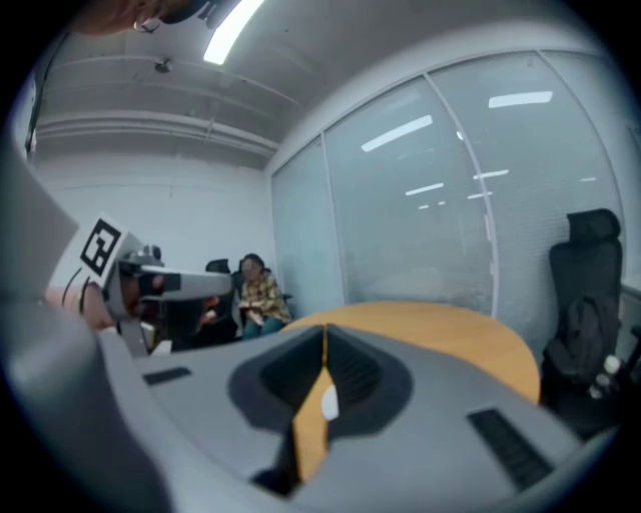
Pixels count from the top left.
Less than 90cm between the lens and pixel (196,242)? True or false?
False
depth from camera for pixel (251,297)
146cm
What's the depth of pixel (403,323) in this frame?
63cm
